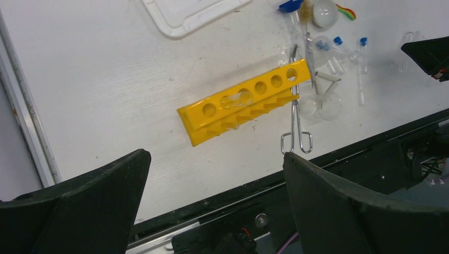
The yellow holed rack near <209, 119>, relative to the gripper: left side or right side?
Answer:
left
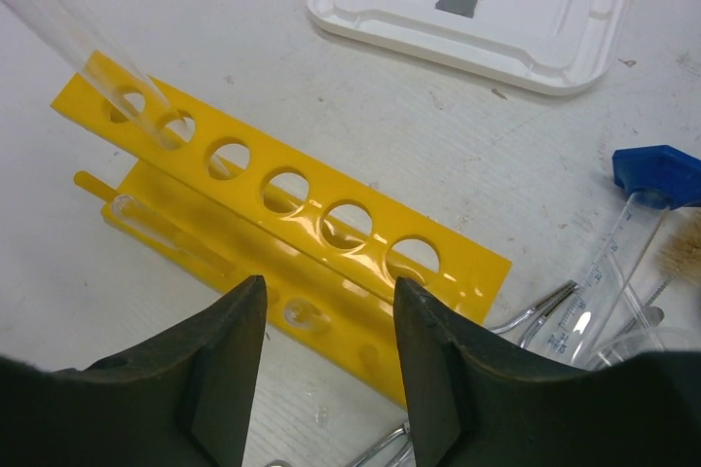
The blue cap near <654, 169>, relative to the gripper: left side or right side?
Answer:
right
